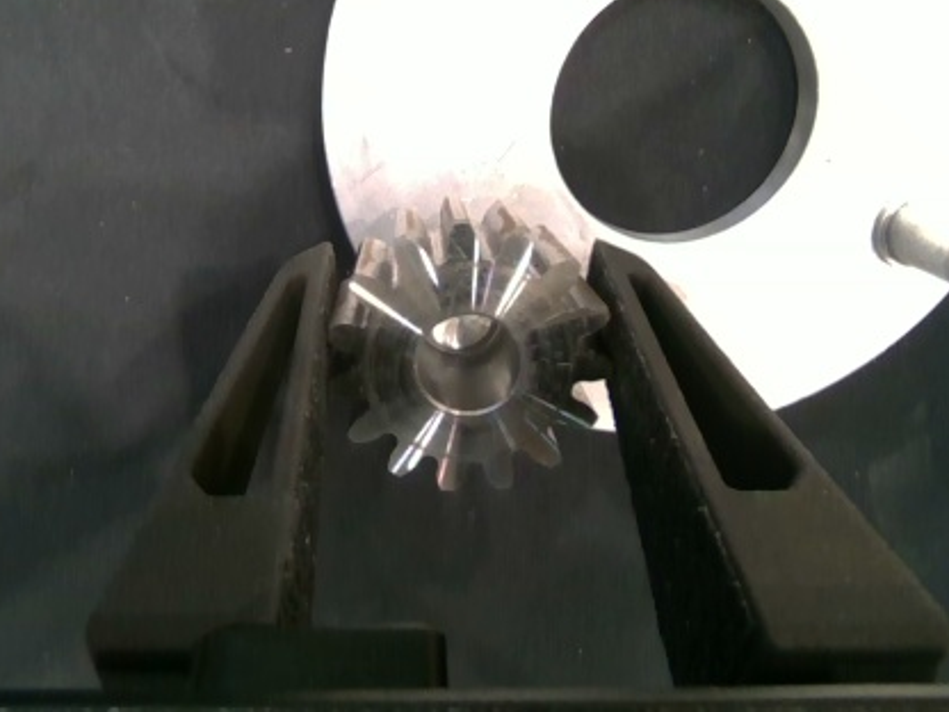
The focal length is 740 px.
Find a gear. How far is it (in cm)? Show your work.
Position in the image: (468, 311)
Endpoints: (440, 486), (488, 210)
Span in the image = sqrt((488 - 440)**2 + (486 - 210)**2) = 280 px
Actual span ~ 4.2 cm
Distance = focal length * actual span / span in the image = 740 * 4.2 / 280 = 11.1 cm
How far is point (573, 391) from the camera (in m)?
0.108
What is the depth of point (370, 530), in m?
0.183
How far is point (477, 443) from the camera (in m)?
0.107
